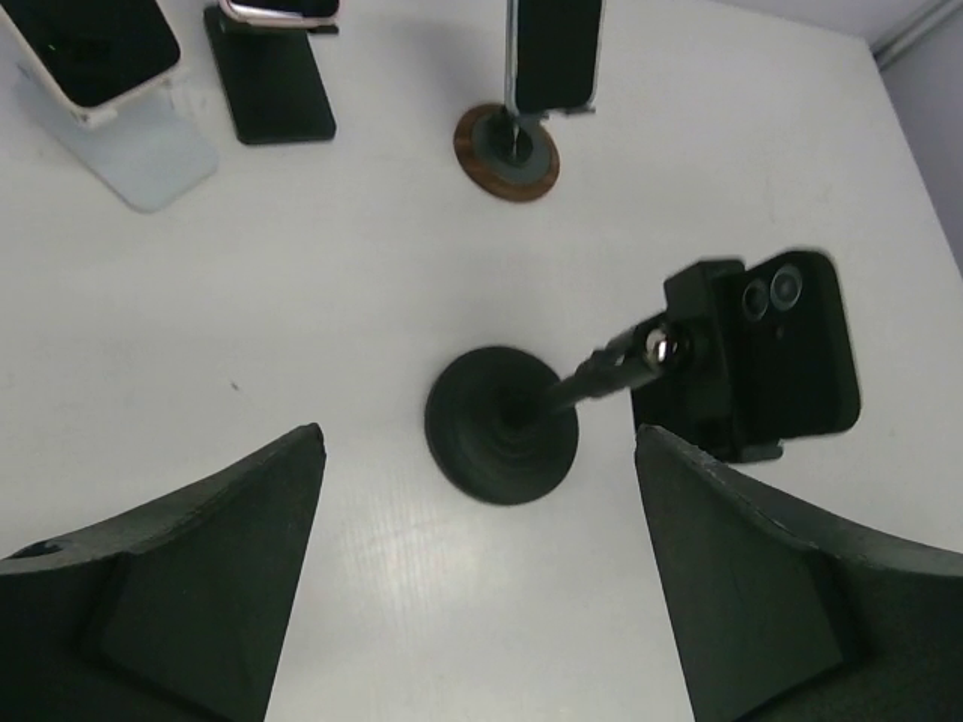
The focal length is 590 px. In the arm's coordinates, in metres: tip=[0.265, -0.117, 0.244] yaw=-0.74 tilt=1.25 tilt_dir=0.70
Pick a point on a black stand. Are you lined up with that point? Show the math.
Black stand: at (271, 98)
Where the gripper would land if lowered vertically: (340, 520)
Gap right in the image ~ -0.073 m
Gap up in the image ~ 0.288 m
Image right, in the arm's axes = (cos(yaw), sin(yaw)) = (cos(-0.74), sin(-0.74)) = (0.738, -0.674)
Image up, in the arm's axes = (-sin(yaw), cos(yaw)) = (0.674, 0.738)
Move = gap right * image right + gap up * image up = -0.073 * (0.738, -0.674) + 0.288 * (0.674, 0.738) = (0.140, 0.262) m
Target = tip + move = (0.265, -0.117) + (0.140, 0.262) = (0.405, 0.145) m
Distance to move = sqrt(0.140**2 + 0.262**2) = 0.297 m
Lined up (within 0.02 m)? 0.297 >= 0.02, so no
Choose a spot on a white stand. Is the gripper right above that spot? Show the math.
White stand: at (128, 143)
Where the gripper would land if lowered vertically: (340, 520)
Gap right in the image ~ -0.153 m
Gap up in the image ~ 0.227 m
Image right, in the arm's axes = (cos(yaw), sin(yaw)) = (cos(-0.74), sin(-0.74)) = (0.738, -0.674)
Image up, in the arm's axes = (-sin(yaw), cos(yaw)) = (0.674, 0.738)
Move = gap right * image right + gap up * image up = -0.153 * (0.738, -0.674) + 0.227 * (0.674, 0.738) = (0.040, 0.271) m
Target = tip + move = (0.265, -0.117) + (0.040, 0.271) = (0.305, 0.154) m
Distance to move = sqrt(0.040**2 + 0.271**2) = 0.274 m
Lined up (within 0.02 m)? 0.274 >= 0.02, so no
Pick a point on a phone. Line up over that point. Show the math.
Phone: at (795, 349)
Where the gripper would land if lowered vertically: (340, 520)
Gap right in the image ~ 0.140 m
Gap up in the image ~ 0.051 m
Image right, in the arm's axes = (cos(yaw), sin(yaw)) = (cos(-0.74), sin(-0.74)) = (0.738, -0.674)
Image up, in the arm's axes = (-sin(yaw), cos(yaw)) = (0.674, 0.738)
Move = gap right * image right + gap up * image up = 0.140 * (0.738, -0.674) + 0.051 * (0.674, 0.738) = (0.138, -0.057) m
Target = tip + move = (0.265, -0.117) + (0.138, -0.057) = (0.403, -0.174) m
Distance to move = sqrt(0.138**2 + (-0.057)**2) = 0.149 m
Lined up to begin with (within 0.02 m)? 0.149 >= 0.02, so no
